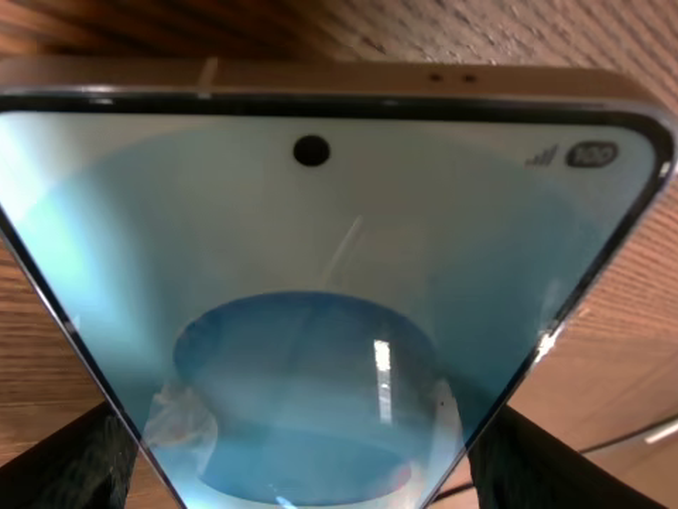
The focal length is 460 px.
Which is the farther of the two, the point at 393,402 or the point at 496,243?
the point at 393,402

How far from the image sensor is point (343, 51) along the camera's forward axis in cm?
6.2

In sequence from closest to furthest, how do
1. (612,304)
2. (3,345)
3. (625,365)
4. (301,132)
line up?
(301,132) < (3,345) < (612,304) < (625,365)

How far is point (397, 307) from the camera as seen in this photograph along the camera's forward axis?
62 millimetres

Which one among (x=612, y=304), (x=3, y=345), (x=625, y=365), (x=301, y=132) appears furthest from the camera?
(x=625, y=365)

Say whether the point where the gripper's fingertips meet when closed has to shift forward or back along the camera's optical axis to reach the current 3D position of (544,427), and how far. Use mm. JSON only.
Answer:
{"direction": "forward", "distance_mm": 182}

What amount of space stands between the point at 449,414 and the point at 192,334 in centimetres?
4.6

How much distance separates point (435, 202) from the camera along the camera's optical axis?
1.97 inches

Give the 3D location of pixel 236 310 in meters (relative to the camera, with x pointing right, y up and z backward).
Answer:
(-0.014, -0.007, -0.060)

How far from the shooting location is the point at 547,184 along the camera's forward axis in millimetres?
49

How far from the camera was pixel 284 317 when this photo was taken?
2.44 inches

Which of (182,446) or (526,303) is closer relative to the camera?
(526,303)

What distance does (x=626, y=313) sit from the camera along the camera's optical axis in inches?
7.50

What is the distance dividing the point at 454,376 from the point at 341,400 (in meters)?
0.019

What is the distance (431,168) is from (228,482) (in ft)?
0.267

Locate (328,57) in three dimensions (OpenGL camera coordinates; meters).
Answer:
(-0.002, 0.027, -0.062)

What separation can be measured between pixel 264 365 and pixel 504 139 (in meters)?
0.046

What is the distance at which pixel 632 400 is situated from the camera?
33.2cm

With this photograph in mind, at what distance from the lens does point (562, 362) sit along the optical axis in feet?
0.659

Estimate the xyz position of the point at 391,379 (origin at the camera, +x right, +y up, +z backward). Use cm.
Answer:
(0.8, -2.0, -7.3)

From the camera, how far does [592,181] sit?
4.9 centimetres

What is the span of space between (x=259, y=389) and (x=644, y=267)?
0.150 m

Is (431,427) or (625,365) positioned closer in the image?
(431,427)

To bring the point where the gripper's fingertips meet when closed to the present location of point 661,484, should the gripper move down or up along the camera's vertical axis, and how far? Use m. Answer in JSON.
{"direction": "down", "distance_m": 0.331}

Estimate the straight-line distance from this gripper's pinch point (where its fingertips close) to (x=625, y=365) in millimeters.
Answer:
222

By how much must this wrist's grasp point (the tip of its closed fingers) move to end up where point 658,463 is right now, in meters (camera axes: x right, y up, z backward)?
(0.521, -0.302, -0.670)

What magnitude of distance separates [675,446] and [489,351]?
900mm
